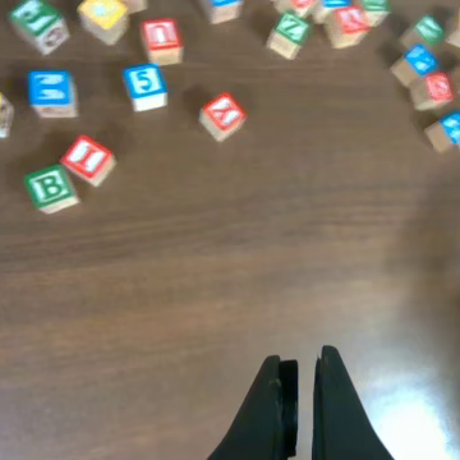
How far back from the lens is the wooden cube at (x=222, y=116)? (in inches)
15.7 inches
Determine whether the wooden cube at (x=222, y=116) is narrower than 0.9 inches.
No
